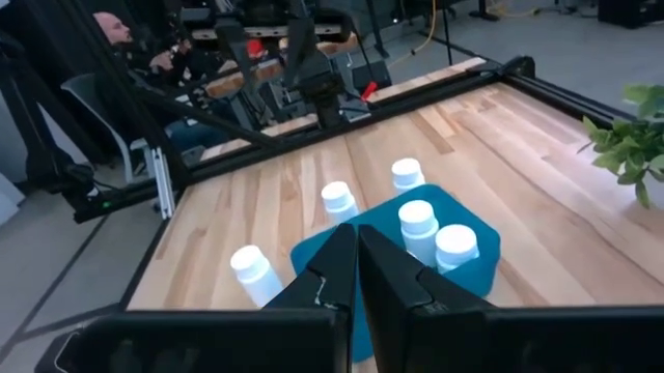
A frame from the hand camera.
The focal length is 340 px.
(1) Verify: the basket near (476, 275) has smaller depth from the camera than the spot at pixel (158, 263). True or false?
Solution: True.
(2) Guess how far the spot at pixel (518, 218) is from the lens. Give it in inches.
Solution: Roughly 15.7 in from the viewpoint.
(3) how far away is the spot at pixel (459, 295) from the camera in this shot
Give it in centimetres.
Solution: Around 6.3 cm.
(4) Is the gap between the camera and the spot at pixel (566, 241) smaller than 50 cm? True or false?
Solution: True.
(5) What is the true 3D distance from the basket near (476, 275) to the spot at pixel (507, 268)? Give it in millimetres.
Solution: Close to 71 mm.
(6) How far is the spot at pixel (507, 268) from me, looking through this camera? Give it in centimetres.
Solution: 34.9 cm from the camera.
